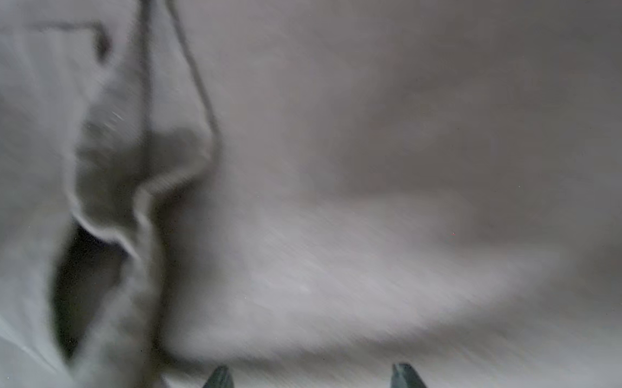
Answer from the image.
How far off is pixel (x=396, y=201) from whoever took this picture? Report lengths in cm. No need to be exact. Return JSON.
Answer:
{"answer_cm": 13}
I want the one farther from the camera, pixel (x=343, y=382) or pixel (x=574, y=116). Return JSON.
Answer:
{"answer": "pixel (x=343, y=382)"}
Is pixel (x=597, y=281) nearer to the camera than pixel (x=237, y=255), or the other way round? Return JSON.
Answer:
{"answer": "pixel (x=597, y=281)"}
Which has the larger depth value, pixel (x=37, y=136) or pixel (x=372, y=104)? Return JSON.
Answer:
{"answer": "pixel (x=37, y=136)"}
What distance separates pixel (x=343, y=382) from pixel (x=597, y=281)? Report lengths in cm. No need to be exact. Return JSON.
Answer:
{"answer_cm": 10}
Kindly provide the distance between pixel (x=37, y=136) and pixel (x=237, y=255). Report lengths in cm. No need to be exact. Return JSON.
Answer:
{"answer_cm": 11}
